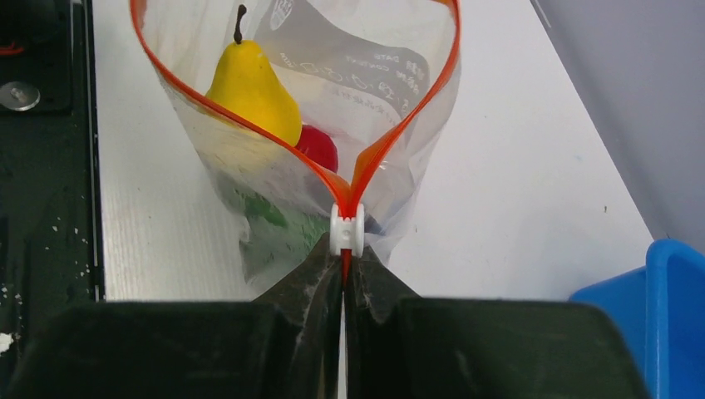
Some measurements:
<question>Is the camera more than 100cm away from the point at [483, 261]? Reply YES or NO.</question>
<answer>NO</answer>
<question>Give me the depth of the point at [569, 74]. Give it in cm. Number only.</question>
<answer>62.0</answer>
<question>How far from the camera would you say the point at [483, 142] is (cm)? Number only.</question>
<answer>48.8</answer>
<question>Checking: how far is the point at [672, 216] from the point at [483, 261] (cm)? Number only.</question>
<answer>36.3</answer>
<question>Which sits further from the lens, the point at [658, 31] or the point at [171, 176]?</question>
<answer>point at [658, 31]</answer>
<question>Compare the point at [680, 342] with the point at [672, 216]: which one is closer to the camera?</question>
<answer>point at [680, 342]</answer>
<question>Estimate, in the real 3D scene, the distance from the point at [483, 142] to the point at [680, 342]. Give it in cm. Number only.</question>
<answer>34.4</answer>
